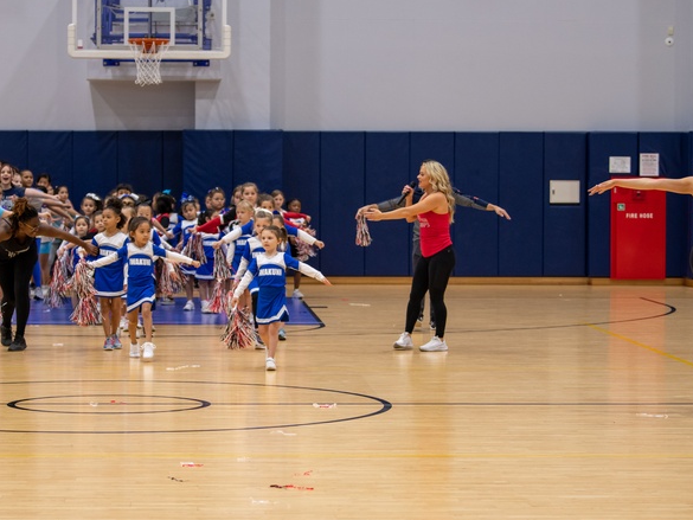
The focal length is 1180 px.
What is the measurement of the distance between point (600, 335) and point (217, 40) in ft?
31.8

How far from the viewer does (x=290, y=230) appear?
47.0 feet

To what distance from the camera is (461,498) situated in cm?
672

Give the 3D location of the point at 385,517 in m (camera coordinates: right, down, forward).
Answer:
(0.20, 1.36, 6.26)

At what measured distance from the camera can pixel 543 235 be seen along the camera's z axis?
23.3 metres

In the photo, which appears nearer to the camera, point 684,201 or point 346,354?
point 346,354

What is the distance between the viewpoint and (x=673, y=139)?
2317 centimetres

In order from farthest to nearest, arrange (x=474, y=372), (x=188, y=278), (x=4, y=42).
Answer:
(x=4, y=42)
(x=188, y=278)
(x=474, y=372)

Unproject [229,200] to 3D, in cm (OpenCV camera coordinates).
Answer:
(-222, -112, 2219)

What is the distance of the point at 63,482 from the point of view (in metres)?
6.88

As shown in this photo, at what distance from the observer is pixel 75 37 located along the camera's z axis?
20.7 metres

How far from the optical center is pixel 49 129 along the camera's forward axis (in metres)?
22.4

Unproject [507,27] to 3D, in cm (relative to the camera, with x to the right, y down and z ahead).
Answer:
(317, -458, 2339)

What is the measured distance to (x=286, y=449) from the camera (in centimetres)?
792

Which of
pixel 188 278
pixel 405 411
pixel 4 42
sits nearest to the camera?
pixel 405 411

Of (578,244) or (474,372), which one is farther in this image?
(578,244)

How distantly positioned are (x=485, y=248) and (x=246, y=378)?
502 inches

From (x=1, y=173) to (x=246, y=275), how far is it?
5712mm

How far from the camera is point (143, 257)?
12.5 m

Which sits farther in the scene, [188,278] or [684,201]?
[684,201]

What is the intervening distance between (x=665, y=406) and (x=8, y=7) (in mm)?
16614

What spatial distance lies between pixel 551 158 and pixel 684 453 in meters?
15.6

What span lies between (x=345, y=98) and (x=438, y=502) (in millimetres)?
17167
